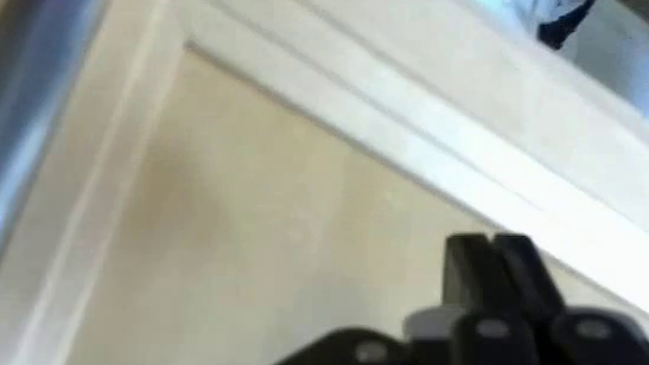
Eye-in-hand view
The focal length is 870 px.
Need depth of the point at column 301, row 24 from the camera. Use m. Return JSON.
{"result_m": 0.223}
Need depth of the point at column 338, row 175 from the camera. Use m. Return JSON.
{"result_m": 0.223}
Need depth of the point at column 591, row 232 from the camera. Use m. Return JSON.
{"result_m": 0.272}
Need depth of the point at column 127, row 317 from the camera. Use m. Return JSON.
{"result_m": 0.184}
